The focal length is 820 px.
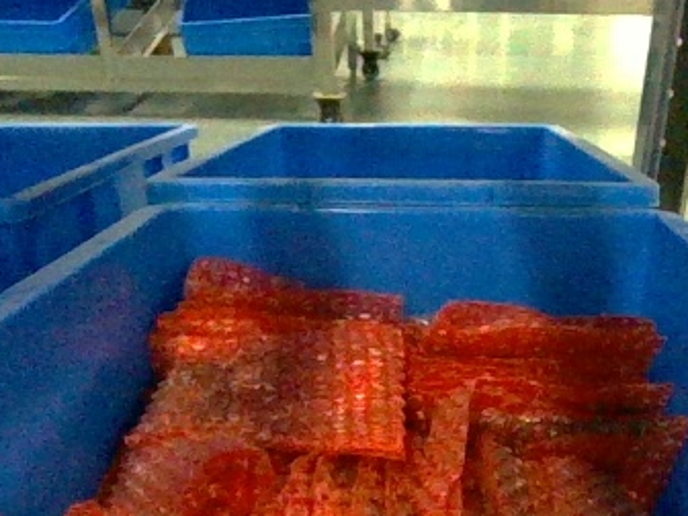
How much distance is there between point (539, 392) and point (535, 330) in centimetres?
3.7

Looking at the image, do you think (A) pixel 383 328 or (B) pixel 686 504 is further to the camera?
(A) pixel 383 328

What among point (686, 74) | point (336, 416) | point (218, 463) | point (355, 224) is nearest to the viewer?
point (218, 463)

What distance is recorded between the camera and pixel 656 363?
1.565 ft

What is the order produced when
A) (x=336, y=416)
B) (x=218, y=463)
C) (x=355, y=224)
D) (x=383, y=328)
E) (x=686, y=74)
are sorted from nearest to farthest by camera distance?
(x=218, y=463), (x=336, y=416), (x=383, y=328), (x=355, y=224), (x=686, y=74)

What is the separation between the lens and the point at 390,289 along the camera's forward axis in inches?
21.73

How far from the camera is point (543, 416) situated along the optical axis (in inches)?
16.94

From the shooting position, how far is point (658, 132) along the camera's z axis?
0.785 m

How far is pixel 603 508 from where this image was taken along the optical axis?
14.86 inches

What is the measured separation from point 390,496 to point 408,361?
11.2 centimetres

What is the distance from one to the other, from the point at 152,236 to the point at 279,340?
0.108m

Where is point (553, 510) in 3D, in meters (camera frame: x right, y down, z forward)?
(0.097, 0.117, 0.363)

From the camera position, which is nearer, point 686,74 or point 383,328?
point 383,328

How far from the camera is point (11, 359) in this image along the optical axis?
344 millimetres

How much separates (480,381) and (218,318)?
16.5cm

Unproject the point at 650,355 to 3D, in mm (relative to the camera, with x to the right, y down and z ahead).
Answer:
(175, 55, 456)

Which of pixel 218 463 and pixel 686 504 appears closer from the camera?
pixel 218 463

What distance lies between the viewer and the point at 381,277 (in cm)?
55.1

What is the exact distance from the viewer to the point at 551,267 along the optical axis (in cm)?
54.2

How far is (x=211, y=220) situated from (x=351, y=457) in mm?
222

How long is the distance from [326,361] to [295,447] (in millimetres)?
75

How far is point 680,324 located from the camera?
448mm

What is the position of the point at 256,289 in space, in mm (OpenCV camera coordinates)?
(-53, 21, 515)
